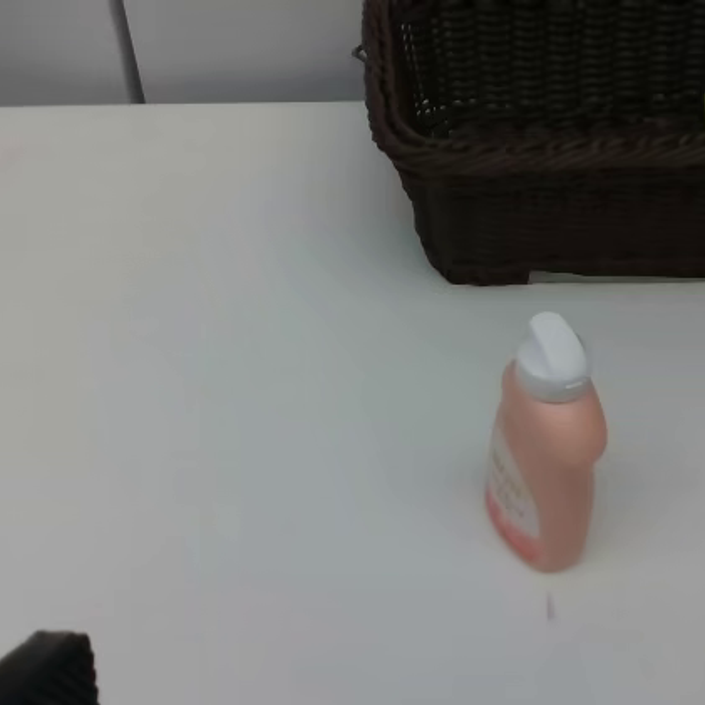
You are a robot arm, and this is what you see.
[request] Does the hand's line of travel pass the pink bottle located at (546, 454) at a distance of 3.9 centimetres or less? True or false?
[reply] false
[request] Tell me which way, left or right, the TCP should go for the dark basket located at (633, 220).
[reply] right
